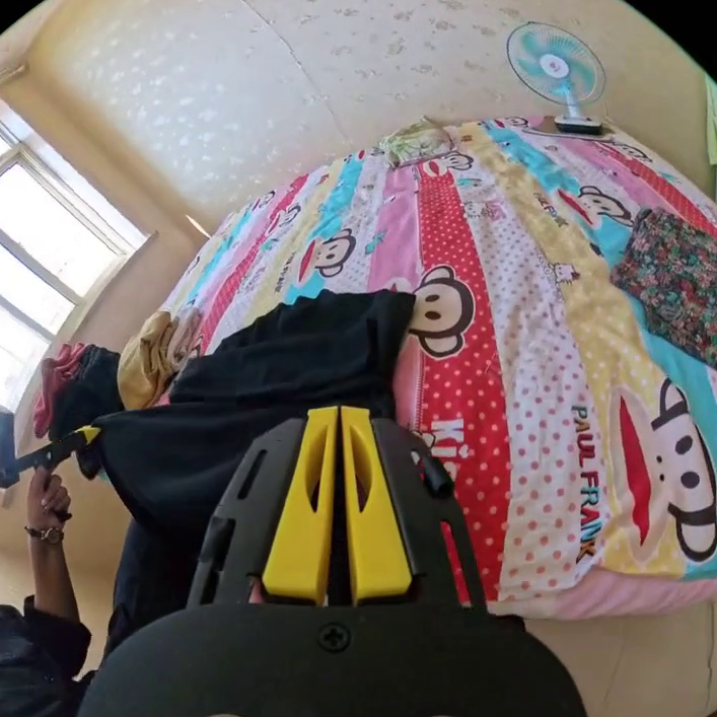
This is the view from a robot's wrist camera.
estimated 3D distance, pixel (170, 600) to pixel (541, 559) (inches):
21.7
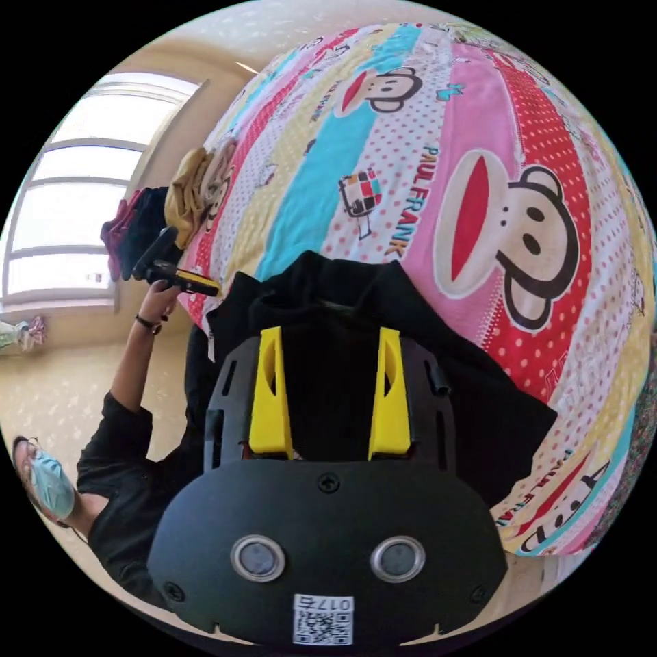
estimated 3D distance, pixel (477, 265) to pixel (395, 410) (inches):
6.4
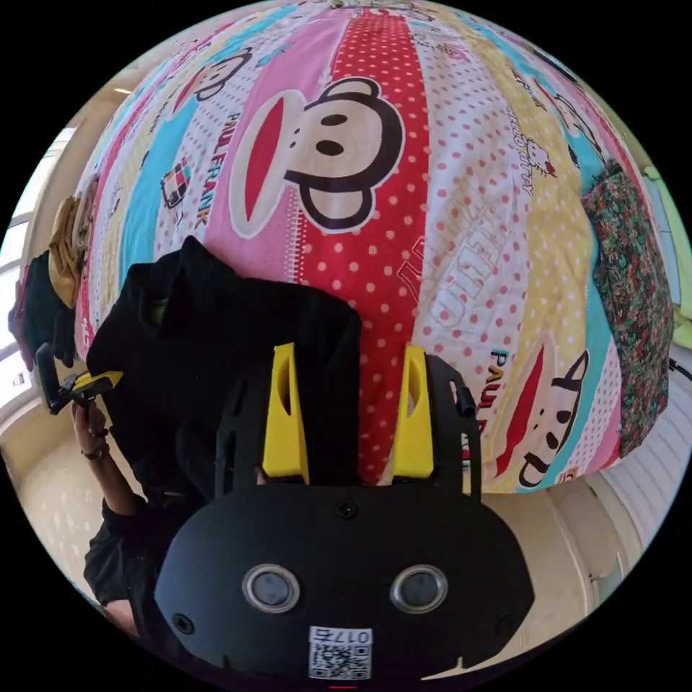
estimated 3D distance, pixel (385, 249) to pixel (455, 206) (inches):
2.9
